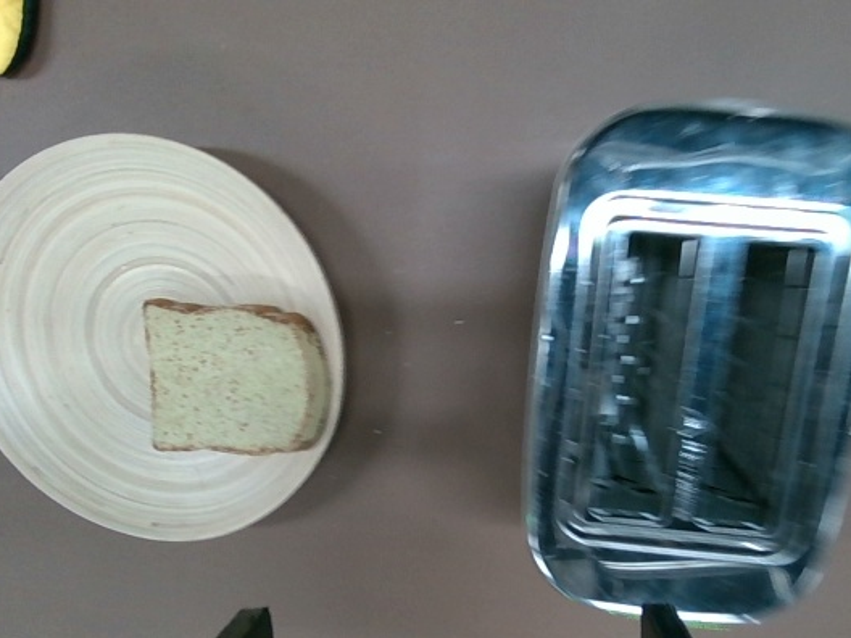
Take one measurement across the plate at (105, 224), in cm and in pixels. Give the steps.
Physical size ≈ 30.0 cm
Edge pixels: (161, 139), (161, 538)
Size in pixels = 538 − 139 = 399 px
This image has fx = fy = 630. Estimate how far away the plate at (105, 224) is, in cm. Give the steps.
Distance from the camera = focal length × physical size ÷ size in pixels = 630 × 30.0 ÷ 399 = 47.4 cm
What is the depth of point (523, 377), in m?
0.479
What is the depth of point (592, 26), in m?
0.419
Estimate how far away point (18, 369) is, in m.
0.481
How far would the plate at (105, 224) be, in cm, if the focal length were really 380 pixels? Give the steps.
Distance from the camera = focal length × physical size ÷ size in pixels = 380 × 30.0 ÷ 399 = 28.6 cm
